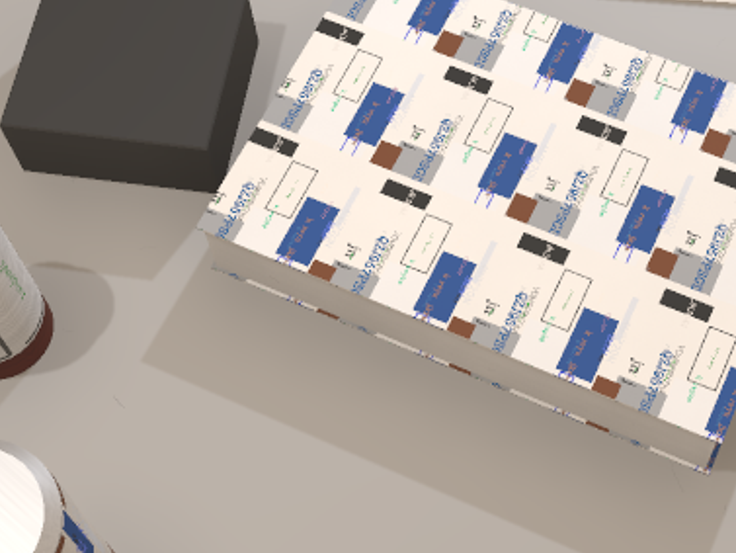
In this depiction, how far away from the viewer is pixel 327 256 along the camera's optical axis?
566mm

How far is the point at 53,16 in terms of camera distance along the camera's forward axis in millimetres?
624

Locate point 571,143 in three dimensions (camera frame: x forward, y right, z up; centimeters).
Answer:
(58.1, 8.0, 5.2)

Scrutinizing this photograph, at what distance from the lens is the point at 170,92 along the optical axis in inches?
23.74

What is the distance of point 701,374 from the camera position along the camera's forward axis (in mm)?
534

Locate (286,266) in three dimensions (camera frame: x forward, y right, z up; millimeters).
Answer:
(573, -31, 4)

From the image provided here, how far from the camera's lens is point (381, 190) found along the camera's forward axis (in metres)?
0.578

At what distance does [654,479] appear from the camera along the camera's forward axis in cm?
55.3

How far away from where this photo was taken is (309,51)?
609 mm

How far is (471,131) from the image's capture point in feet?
1.925

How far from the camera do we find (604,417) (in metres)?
0.555
